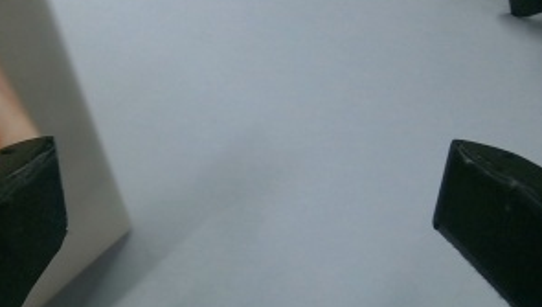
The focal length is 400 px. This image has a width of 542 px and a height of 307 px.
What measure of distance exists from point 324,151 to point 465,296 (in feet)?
0.338

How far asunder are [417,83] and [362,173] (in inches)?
3.37

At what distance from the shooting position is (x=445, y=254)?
22.0cm

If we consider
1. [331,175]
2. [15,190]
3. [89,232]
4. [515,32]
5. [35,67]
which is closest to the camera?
[15,190]

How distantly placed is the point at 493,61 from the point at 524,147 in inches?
2.83

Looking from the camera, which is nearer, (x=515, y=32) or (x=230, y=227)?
(x=230, y=227)

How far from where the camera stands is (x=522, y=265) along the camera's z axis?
0.075 metres

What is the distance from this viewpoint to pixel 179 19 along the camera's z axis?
26.9cm

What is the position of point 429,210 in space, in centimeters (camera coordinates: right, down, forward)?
(8.7, 3.2, 23.2)

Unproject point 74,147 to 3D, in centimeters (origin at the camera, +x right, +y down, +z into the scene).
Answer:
(-6.3, -0.2, 12.2)

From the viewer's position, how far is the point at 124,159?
210mm

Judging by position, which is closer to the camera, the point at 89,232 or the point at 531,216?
the point at 531,216

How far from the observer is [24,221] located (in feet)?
0.229

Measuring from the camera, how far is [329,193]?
22.5 centimetres

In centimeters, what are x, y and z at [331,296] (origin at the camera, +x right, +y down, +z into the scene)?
(2.9, 7.0, 19.6)

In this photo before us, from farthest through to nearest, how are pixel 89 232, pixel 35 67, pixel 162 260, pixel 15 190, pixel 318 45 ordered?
pixel 318 45, pixel 162 260, pixel 89 232, pixel 35 67, pixel 15 190

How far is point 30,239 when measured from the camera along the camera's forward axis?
0.071 m

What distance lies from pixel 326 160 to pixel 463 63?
5.46 inches

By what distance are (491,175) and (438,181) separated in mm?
171

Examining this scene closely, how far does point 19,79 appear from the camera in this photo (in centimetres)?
10.1

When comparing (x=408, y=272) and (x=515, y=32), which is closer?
(x=408, y=272)

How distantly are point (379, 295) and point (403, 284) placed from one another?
0.015 m

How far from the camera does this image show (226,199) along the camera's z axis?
8.29 inches
